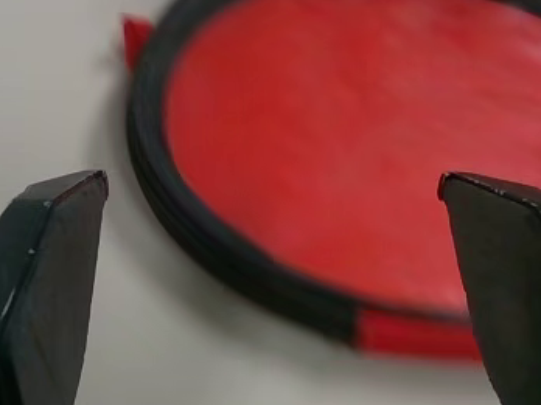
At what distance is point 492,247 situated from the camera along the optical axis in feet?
0.294

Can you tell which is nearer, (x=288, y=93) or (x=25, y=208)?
(x=25, y=208)

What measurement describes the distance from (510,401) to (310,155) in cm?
12.9

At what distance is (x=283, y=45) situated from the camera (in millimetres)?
232

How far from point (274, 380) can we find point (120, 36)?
0.149 m

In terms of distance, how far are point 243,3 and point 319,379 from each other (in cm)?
14.5

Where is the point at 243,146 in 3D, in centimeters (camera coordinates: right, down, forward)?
(-0.9, -1.9, 20.4)

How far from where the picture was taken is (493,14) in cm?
24.8

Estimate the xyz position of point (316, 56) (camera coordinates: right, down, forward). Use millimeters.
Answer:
(17, -56, 231)

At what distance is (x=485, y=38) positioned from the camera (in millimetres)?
241

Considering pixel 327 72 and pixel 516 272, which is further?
pixel 327 72

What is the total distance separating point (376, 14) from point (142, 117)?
10.8 centimetres

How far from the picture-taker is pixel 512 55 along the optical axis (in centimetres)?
23.6

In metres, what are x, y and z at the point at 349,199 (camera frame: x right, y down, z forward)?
(0.024, -0.001, 0.197)

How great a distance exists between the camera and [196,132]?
205 millimetres

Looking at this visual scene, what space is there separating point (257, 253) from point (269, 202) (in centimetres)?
2.0

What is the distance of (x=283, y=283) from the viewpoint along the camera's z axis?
0.176 metres

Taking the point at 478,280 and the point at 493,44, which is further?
the point at 493,44

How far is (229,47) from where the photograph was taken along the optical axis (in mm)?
228

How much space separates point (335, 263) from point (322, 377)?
32 millimetres

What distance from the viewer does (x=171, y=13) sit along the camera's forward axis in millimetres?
230
